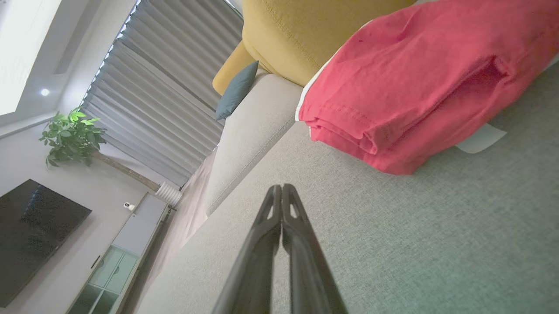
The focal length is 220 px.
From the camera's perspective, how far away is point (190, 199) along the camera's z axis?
9.436 feet

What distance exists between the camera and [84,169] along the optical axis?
2978 mm

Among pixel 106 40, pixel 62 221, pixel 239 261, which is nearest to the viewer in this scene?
pixel 239 261

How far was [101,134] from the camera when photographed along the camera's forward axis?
2.969 metres

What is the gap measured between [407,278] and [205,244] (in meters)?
0.352

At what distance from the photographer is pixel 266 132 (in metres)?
0.668

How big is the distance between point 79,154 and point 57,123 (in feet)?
1.597

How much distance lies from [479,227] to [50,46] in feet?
13.214

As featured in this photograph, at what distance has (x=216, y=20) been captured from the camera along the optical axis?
3124mm

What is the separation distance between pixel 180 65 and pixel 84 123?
5.289ft

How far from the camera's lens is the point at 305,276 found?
6.0 cm

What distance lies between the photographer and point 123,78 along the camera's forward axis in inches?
129.70

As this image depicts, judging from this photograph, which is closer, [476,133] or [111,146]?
[476,133]

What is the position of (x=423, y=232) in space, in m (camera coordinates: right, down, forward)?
(0.097, 0.039, 0.143)

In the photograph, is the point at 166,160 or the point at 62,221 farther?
the point at 166,160

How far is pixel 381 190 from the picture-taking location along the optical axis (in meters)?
0.181

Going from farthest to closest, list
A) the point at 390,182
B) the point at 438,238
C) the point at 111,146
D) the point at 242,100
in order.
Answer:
the point at 111,146 > the point at 242,100 > the point at 390,182 > the point at 438,238

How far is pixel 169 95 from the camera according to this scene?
348.9cm

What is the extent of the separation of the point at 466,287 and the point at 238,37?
3883mm

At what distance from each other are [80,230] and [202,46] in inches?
116.94

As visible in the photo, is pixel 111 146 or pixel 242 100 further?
pixel 111 146

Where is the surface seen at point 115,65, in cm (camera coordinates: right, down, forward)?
(-252.1, -167.5, 319.7)

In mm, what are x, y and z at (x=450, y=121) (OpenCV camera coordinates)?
(109, -34, 134)
